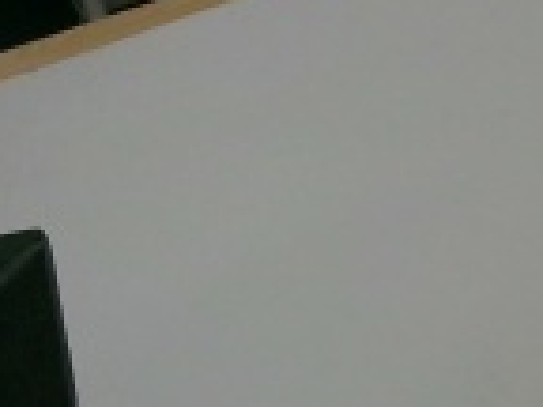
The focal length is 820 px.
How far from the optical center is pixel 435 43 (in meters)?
0.397

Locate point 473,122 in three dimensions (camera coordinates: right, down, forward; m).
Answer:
(0.082, -0.033, 0.330)

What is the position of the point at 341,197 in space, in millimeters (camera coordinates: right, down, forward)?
(27, -2, 306)

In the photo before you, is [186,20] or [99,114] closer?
[99,114]

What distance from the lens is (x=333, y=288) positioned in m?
0.264

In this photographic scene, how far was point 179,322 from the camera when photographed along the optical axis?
0.269 metres

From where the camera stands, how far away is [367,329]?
0.799 feet

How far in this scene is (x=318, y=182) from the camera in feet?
1.042

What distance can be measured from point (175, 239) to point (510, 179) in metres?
0.124

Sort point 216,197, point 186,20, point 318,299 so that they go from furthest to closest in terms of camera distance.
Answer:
point 186,20
point 216,197
point 318,299

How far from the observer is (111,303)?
28.5 centimetres

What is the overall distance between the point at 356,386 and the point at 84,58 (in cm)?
30.6

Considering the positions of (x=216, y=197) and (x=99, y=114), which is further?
(x=99, y=114)

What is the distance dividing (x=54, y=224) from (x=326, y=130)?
11.4 centimetres

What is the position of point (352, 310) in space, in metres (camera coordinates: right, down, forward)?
(0.026, 0.033, 0.253)

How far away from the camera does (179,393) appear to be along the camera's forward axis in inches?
9.52

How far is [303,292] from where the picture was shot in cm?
26.6

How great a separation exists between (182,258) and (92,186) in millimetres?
75

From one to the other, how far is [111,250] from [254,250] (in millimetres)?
56

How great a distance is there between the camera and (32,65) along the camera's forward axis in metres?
0.491

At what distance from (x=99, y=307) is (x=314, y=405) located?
94 millimetres

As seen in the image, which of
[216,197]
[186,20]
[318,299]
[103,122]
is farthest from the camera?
[186,20]
